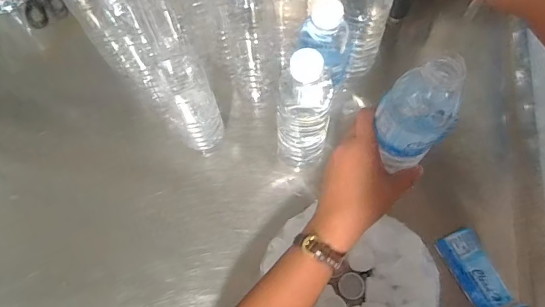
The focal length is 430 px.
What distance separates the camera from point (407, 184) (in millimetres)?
423

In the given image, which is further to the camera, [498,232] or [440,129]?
[498,232]

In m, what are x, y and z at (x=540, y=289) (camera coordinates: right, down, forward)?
(0.330, 0.168, 0.523)

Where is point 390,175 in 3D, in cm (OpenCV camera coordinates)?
(11.4, 2.2, 41.4)

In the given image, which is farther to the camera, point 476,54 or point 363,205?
point 476,54

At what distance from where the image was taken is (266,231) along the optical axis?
1.854 feet

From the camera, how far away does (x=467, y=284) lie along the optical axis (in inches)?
20.63

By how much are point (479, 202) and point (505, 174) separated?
5.3 centimetres

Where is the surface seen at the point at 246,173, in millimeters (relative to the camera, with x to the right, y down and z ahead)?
(-36, 28, 592)

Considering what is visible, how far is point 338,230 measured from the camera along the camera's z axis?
1.291ft

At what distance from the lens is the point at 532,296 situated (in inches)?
20.73

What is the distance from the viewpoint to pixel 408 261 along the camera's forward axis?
50.2 centimetres

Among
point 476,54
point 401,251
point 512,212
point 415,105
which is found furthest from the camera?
point 476,54

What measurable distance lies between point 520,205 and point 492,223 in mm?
43

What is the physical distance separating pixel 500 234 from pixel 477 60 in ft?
0.97

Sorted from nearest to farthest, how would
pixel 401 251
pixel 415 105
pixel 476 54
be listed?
pixel 415 105, pixel 401 251, pixel 476 54

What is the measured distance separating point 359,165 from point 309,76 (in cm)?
9.6

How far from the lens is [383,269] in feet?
1.66

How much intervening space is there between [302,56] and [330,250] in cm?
18.1

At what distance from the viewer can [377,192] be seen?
1.329 feet

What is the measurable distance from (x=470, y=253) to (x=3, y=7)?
0.76 metres

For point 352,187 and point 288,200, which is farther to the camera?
point 288,200

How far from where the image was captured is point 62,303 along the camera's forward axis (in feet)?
1.80
